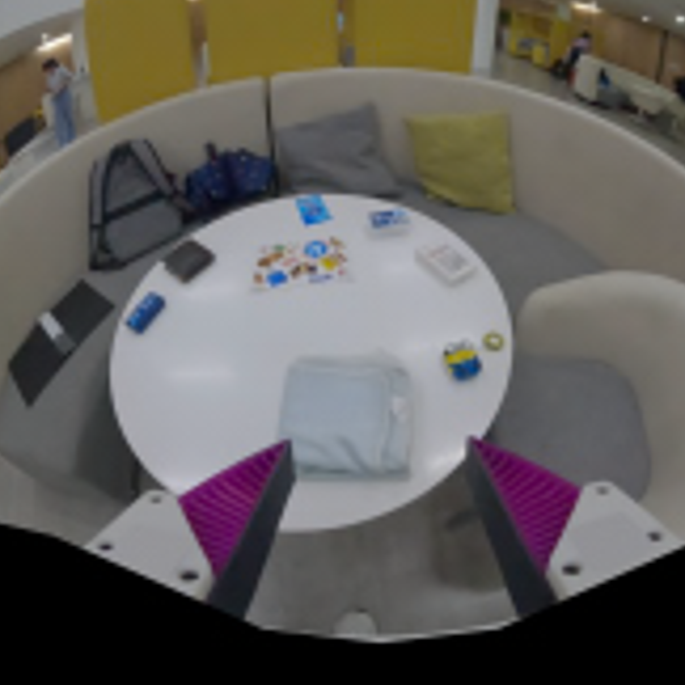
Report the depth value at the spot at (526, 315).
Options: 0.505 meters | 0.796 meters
0.796 meters
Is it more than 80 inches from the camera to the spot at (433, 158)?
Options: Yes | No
No
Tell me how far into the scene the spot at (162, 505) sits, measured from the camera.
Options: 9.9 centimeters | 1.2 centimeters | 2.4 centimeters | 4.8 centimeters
9.9 centimeters
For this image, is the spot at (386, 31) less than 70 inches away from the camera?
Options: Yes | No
Yes
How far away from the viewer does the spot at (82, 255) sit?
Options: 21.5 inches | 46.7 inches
46.7 inches
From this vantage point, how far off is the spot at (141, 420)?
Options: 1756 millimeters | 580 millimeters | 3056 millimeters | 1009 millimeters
580 millimeters
